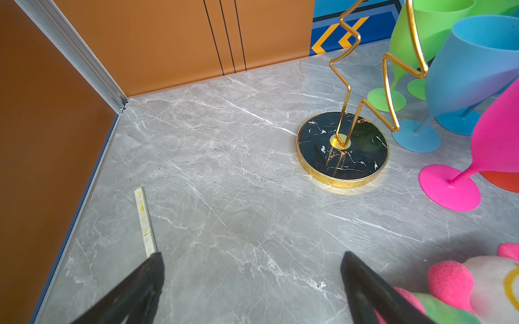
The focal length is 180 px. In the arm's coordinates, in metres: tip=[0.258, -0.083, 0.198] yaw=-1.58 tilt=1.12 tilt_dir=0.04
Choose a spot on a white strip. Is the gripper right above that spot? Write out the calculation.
White strip: at (145, 221)
Spot straight below the gripper: (268, 289)
Error right in the picture ≈ -0.205 m
Error up in the picture ≈ 0.094 m
Picture right, in the arm's axes = (cos(yaw), sin(yaw)) = (cos(-1.58), sin(-1.58)) = (-0.009, -1.000)
Picture up, in the arm's axes = (-sin(yaw), cos(yaw)) = (1.000, -0.009)
Move = error right * picture right + error up * picture up = -0.205 * (-0.009, -1.000) + 0.094 * (1.000, -0.009) = (0.096, 0.204) m
Goal = tip + move = (0.258, -0.083) + (0.096, 0.204) = (0.354, 0.121) m
Distance to move = sqrt(0.096^2 + 0.204^2) = 0.225 m
Lined up (within 0.02 m)? 0.225 >= 0.02, so no
